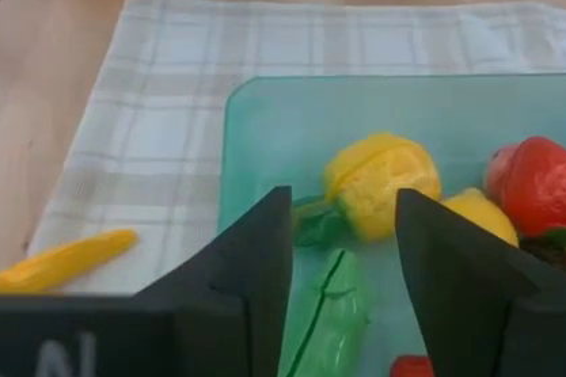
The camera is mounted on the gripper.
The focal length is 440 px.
**Question:** Which way, rightward or leftward in the camera's view, must the yellow pepper at (x=380, y=181) be slid to knock into the red strawberry at (x=543, y=187)?
**Answer:** rightward

**Question:** After rotating the image a quarter turn to the right, would the red strawberry at (x=543, y=187) sit below or above the yellow pepper at (x=380, y=181)?
**Answer:** below

